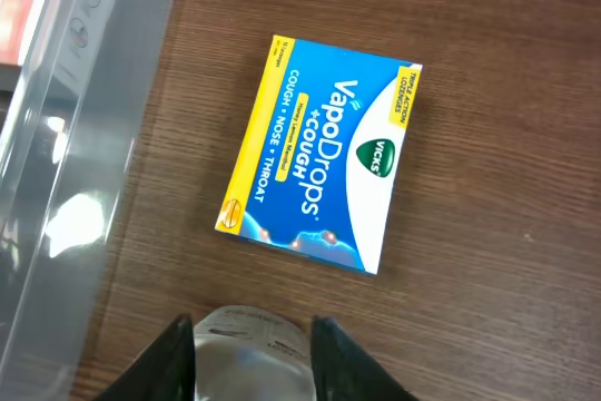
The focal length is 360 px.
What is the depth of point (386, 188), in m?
0.173
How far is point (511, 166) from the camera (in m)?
0.201
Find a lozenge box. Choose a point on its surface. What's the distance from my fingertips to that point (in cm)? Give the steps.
Where the fingertips would meet: pixel (261, 332), depth ≈ 9.5 cm
Lozenge box: pixel (308, 193), depth ≈ 17.5 cm
Ahead = object depth - fingertip depth = 17.5 - 9.5 = 8.0 cm
Right of the fingertips ≈ 2.3 cm
Down from the fingertips ≈ -3.8 cm
Distance = √(ahead² + right² + down²) = √(8.0² + 2.3² + (-3.8)²) = 9.2 cm
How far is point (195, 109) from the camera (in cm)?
22.1
